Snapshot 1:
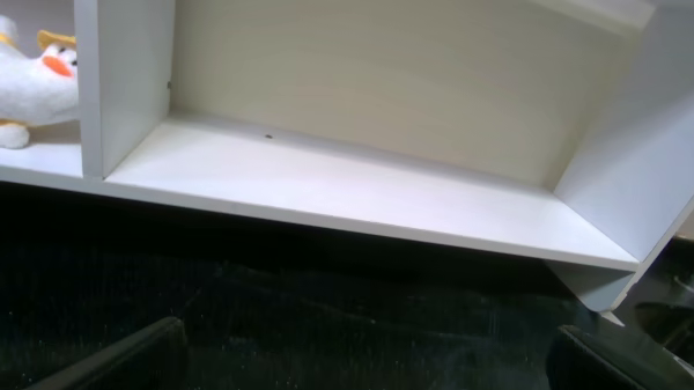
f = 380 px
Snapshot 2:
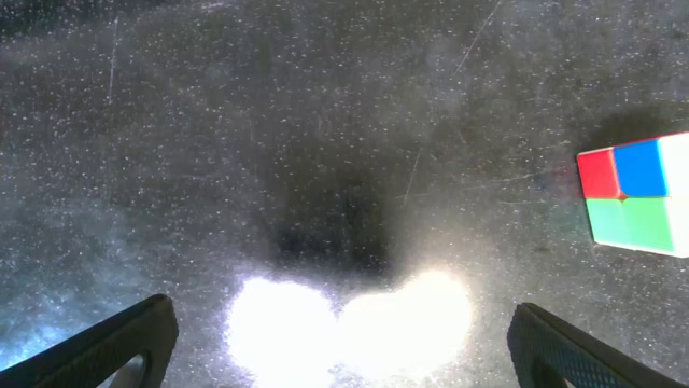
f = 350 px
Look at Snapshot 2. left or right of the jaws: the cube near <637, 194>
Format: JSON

{"answer": "right"}

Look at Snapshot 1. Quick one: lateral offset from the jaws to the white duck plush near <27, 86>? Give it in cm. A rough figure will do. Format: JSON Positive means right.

{"right_cm": -25}

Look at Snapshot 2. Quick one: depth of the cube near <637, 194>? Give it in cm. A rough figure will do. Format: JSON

{"answer_cm": 17}

